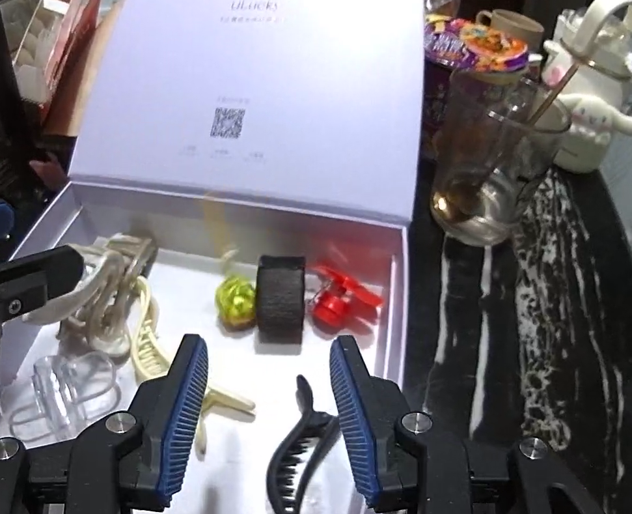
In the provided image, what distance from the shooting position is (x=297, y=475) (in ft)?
0.581

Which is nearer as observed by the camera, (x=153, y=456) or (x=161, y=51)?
(x=153, y=456)

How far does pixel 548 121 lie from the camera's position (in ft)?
0.766

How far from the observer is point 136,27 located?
0.233m

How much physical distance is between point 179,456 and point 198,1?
0.900 ft

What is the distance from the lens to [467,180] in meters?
0.259

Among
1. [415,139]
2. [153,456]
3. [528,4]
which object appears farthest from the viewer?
[528,4]

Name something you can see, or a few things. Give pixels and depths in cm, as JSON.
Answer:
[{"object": "lilac gift box", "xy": [398, 296], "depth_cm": 19.7}, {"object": "black hair clip", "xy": [299, 472], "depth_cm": 17.9}, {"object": "green lollipop", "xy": [237, 299], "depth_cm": 21.9}]

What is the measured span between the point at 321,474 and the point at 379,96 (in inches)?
8.11

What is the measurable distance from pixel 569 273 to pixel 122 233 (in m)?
0.339

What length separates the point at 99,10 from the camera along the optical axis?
264 millimetres

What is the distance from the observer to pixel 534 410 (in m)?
0.204

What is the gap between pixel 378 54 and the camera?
0.714 feet

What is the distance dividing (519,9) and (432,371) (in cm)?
377.5

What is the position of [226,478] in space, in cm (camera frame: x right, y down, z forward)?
(-4.2, 11.1, 17.5)

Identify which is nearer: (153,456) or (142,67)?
(153,456)

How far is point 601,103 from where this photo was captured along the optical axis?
273 millimetres

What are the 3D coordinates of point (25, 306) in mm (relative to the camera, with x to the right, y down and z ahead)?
(-96, 18, 107)
